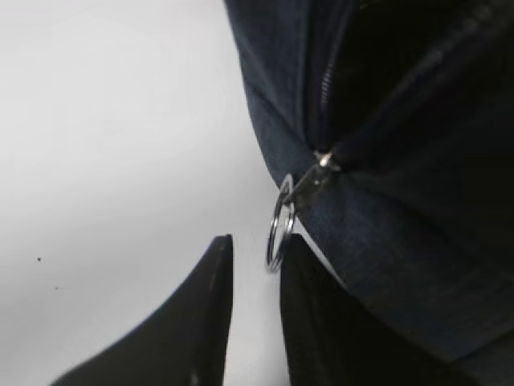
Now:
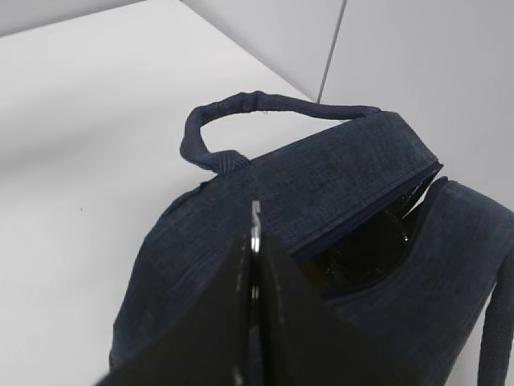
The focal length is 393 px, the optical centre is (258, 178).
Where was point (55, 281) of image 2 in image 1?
[206, 13]
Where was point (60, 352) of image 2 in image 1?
[212, 92]
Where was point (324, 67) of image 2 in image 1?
out of view
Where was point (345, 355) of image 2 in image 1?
on the gripper
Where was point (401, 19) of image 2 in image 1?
out of view
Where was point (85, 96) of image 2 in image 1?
out of view
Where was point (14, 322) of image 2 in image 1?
[155, 53]
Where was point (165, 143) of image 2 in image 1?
out of view
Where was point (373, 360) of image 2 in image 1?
on the gripper
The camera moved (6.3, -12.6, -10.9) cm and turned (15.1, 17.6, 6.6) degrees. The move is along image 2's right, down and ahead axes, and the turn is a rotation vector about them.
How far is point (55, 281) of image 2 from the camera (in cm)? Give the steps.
Same point in image 1: (206, 13)
Lens distortion: small
With the camera's turn undone = (206, 13) rotated by (-15.1, -17.6, -6.6) degrees = (68, 130)
Parallax in y = 130 − 281 = -151 px
Pixels from centre = 130 − 178 = -48 px
Depth = (focal length × move down − pixels from centre × move ahead) ÷ parallax = (393 × (-12.6) − (-48) × (-10.9)) ÷ (-151) = (-4951.8 − 523.2) ÷ (-151) = -5475 ÷ (-151) = 36.3 cm
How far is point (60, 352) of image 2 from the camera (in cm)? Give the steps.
Same point in image 1: (212, 92)
Lens distortion: small
With the camera's turn undone = (212, 92) rotated by (-15.1, -17.6, -6.6) degrees = (78, 208)
Parallax in y = 208 − 352 = -144 px
Pixels from centre = 208 − 178 = 30 px
Depth = (focal length × move down − pixels from centre × move ahead) ÷ parallax = (393 × (-12.6) − 30 × (-10.9)) ÷ (-144) = (-4951.8 − (-327)) ÷ (-144) = -4624.8 ÷ (-144) = 32.1 cm
